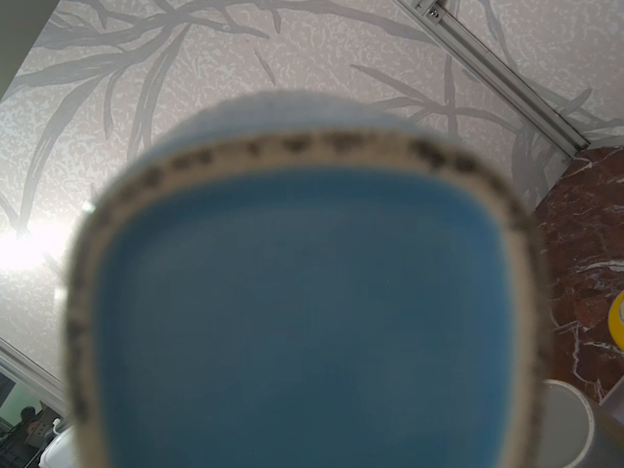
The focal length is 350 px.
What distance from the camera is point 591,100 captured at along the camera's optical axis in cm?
60.6

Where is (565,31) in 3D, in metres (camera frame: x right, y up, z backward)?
(0.371, 0.279, -0.534)

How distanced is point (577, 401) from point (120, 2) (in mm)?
856

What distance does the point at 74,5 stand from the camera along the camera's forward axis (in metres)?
0.63

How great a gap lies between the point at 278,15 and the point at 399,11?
0.23 metres

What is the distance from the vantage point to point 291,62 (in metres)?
0.67

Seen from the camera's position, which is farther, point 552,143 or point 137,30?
point 552,143

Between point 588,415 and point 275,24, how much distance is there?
69.2cm

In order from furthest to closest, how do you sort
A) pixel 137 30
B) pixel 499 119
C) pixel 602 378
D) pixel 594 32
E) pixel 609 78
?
1. pixel 499 119
2. pixel 137 30
3. pixel 609 78
4. pixel 594 32
5. pixel 602 378

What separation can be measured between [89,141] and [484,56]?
77.3cm

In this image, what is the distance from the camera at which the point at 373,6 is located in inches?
26.33

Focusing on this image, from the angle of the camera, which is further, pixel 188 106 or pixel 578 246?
pixel 188 106

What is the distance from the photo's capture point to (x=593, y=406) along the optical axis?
28.0 cm

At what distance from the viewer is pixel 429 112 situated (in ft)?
2.30

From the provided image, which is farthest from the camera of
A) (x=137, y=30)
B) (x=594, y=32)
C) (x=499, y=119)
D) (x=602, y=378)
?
(x=499, y=119)

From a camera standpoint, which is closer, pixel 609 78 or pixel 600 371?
pixel 600 371

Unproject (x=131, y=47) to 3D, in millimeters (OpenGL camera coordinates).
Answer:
(-349, 337, -644)

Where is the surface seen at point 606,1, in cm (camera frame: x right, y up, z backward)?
(37.1, 27.6, -46.4)

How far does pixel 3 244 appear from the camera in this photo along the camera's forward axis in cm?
66.9

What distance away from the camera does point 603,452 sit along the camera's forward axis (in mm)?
260

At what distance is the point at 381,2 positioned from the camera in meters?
0.67

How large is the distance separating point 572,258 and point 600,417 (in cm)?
32.0

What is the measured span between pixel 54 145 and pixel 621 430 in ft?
2.92
